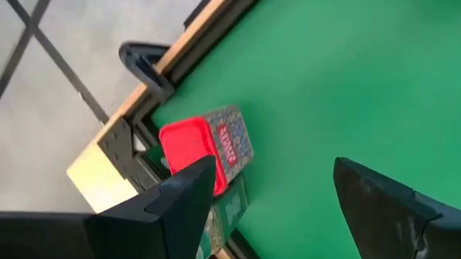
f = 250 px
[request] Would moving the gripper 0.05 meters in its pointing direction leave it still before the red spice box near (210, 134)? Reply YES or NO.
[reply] YES
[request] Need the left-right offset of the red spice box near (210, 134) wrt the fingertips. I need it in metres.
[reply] Left 0.044 meters
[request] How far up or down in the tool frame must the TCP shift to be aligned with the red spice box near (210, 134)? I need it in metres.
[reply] Down 0.026 meters
